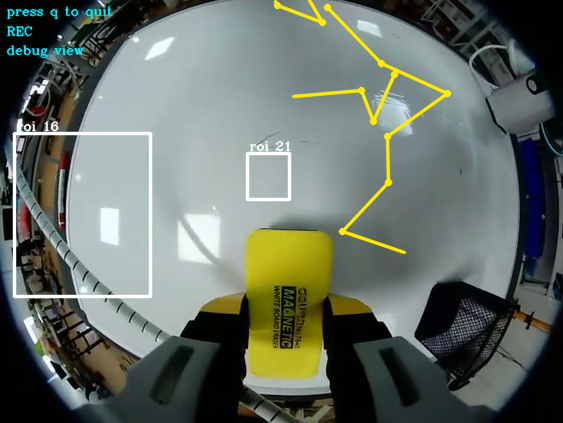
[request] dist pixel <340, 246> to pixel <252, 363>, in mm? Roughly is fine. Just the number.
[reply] 109
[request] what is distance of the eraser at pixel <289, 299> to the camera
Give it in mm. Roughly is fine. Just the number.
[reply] 97
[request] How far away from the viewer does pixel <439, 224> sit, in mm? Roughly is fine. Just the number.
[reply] 142
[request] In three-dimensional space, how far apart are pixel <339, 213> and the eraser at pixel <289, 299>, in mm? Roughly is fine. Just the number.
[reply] 77
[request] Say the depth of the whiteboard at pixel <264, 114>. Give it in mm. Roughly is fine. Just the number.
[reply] 139
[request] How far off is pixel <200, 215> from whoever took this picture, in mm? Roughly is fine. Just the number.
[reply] 139
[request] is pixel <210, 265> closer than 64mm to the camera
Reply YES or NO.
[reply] NO
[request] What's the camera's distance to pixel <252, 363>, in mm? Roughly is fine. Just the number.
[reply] 92
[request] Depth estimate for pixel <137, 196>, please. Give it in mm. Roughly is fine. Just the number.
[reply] 138
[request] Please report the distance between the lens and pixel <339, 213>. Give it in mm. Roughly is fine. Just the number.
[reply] 141
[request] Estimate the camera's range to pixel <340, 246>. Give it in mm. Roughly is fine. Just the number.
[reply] 141
